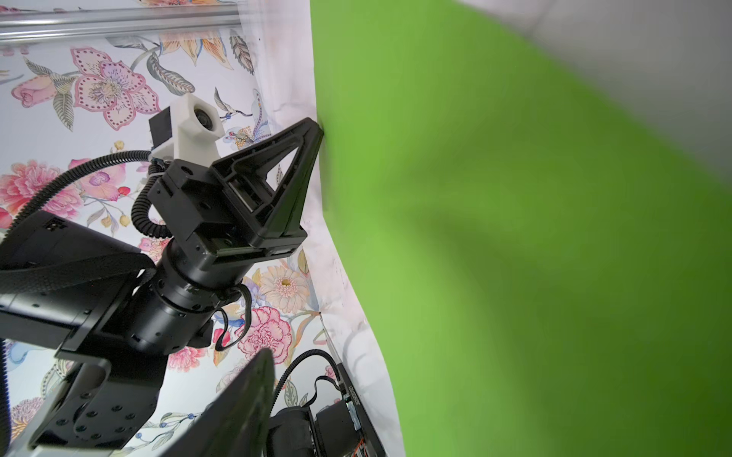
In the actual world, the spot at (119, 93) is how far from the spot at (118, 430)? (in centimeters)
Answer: 65.8
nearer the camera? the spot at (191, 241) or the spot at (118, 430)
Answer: spot at (191, 241)
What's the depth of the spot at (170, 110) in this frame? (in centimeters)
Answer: 20.3
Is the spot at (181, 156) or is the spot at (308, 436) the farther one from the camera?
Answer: spot at (308, 436)
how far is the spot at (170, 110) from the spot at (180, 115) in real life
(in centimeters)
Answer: 1.3
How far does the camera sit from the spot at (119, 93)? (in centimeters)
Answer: 56.7
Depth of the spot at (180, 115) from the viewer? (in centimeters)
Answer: 19.9
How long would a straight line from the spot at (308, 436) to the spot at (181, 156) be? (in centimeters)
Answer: 37.9
